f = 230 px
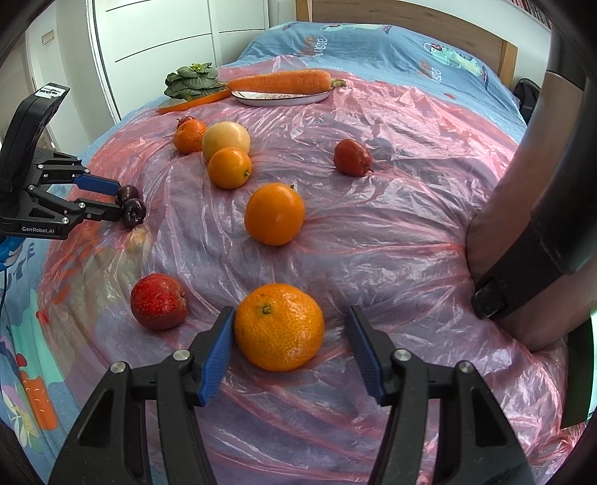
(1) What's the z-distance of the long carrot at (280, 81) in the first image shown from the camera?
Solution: 12.3 inches
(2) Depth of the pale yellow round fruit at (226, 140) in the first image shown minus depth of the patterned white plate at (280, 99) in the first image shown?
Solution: -3.9 inches
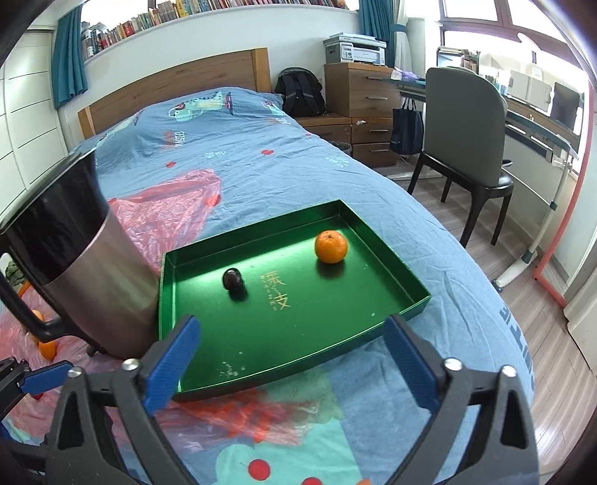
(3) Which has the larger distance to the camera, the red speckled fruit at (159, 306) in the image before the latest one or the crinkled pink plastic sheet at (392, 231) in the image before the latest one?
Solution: the crinkled pink plastic sheet
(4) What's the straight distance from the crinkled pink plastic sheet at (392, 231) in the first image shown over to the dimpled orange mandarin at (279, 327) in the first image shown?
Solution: 3.9 inches
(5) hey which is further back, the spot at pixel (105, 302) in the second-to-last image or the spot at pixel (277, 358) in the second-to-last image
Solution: the spot at pixel (105, 302) in the second-to-last image
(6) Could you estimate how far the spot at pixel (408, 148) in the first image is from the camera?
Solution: 7.6 inches
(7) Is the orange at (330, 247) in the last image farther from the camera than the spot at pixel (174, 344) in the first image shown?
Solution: yes
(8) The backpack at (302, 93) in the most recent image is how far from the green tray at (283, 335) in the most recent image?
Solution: 64.6 inches
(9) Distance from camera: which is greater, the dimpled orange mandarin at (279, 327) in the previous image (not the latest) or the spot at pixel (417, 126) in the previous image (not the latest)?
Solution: the spot at pixel (417, 126) in the previous image (not the latest)
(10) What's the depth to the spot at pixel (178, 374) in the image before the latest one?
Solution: 2.5 inches
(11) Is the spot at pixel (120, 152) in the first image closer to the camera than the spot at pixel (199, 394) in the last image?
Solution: no
